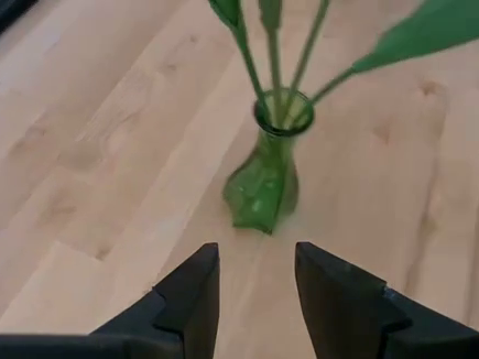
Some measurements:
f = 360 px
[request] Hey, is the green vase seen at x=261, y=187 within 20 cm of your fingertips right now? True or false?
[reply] true
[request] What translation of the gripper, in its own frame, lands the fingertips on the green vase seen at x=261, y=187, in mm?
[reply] right by 19 mm, down by 27 mm, forward by 160 mm
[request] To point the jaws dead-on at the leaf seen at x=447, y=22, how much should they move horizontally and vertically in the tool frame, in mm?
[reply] right by 82 mm, up by 75 mm
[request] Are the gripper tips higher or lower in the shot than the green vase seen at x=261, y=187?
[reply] lower
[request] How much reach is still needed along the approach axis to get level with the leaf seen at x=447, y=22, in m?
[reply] 0.065 m
